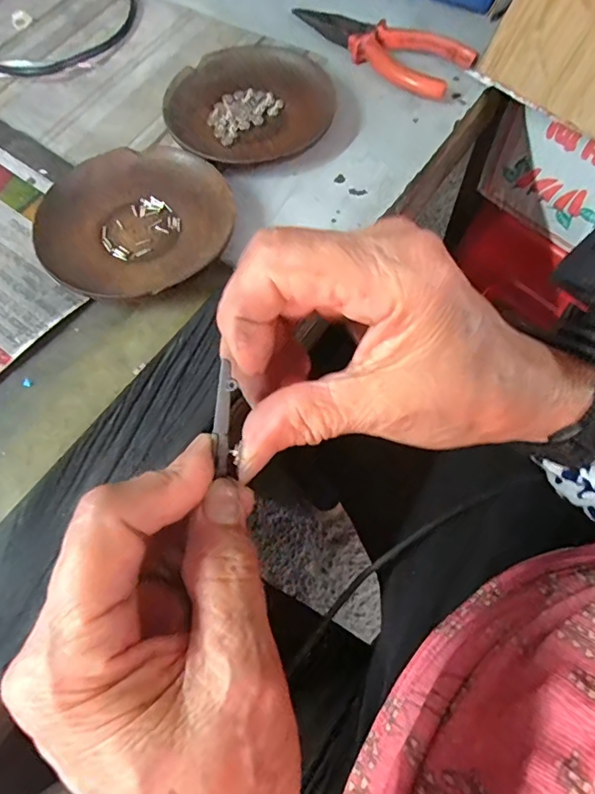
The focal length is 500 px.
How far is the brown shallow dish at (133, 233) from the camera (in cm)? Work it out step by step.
Opposite edges: (33, 223), (235, 223)
Actual size parallel to the image plane ~ 12.2 cm
Size in pixels = 235 - 33 = 202 px
Distance from the camera = focal length * actual size / size in pixels = 500 * 12.2 / 202 = 30.2 cm
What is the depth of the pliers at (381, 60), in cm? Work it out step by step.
Opposite edges: (292, 10), (475, 64)
Actual size parallel to the image plane ~ 14.2 cm
Size in pixels = sqrt((475 - 292)**2 + (64 - 10)**2) = 191 px
Distance from the camera = focal length * actual size / size in pixels = 500 * 14.2 / 191 = 37.2 cm
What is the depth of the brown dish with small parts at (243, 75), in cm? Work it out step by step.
Opposite edges: (162, 105), (336, 105)
Actual size parallel to the image plane ~ 11.9 cm
Size in pixels = 336 - 162 = 174 px
Distance from the camera = focal length * actual size / size in pixels = 500 * 11.9 / 174 = 34.2 cm
